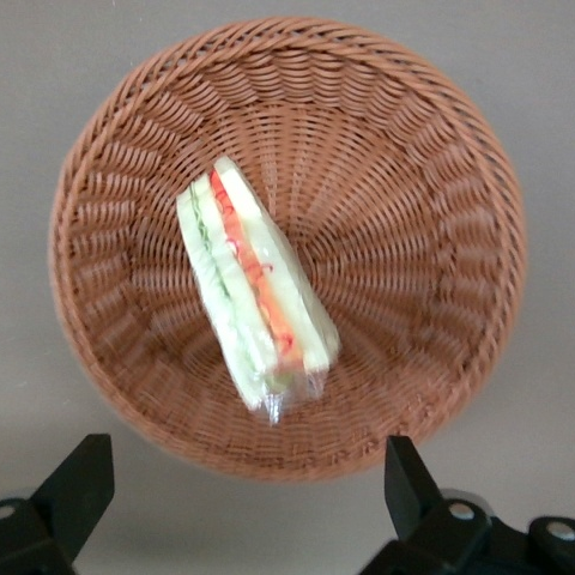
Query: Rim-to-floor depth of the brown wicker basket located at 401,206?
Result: about 4.7 centimetres
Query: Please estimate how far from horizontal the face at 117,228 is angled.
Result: about 62°
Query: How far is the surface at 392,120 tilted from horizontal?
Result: about 64°
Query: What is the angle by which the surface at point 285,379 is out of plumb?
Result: about 74°
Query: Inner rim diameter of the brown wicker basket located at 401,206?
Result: about 27.4 centimetres
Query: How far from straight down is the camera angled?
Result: about 15°
